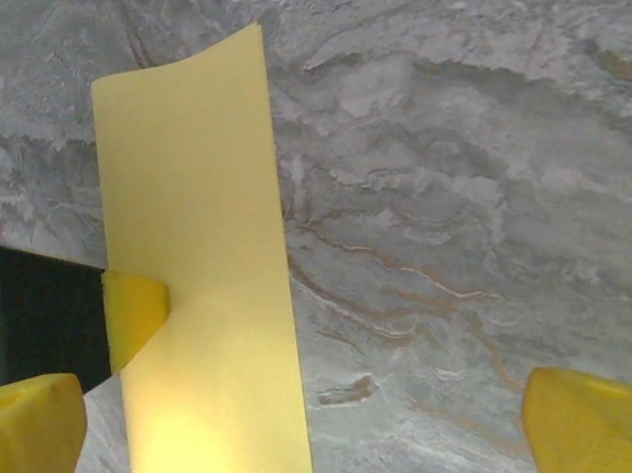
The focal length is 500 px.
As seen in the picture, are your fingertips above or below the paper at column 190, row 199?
Below.
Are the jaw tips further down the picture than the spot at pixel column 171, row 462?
Nope.
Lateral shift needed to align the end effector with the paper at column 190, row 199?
Left 4.5 cm.
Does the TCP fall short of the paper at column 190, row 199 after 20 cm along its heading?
Nope.
